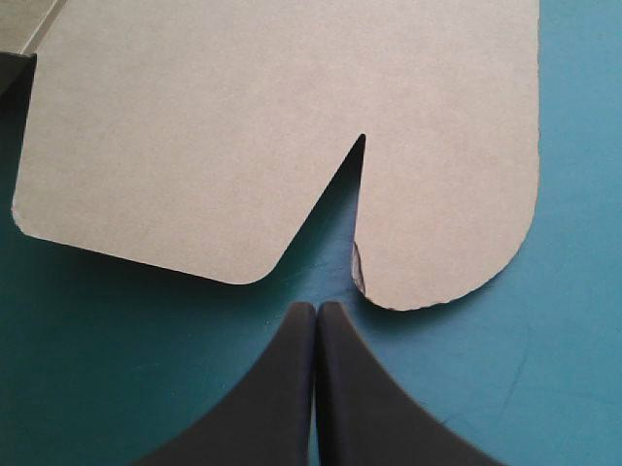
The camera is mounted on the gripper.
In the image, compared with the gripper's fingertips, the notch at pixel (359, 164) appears higher.
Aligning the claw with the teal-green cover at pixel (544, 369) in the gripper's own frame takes 106 millimeters right and 74 millimeters down.
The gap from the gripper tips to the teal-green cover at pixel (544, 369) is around 152 millimeters.
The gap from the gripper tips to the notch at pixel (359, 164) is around 168 millimeters.
